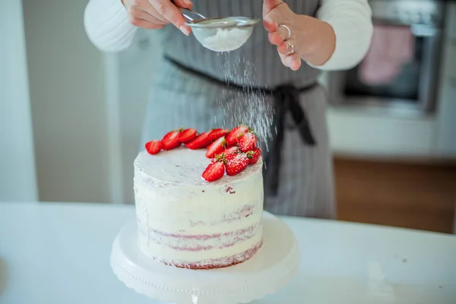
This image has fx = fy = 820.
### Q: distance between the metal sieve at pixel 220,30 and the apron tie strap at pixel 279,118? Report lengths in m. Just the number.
0.314

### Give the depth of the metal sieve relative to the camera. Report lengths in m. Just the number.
0.946

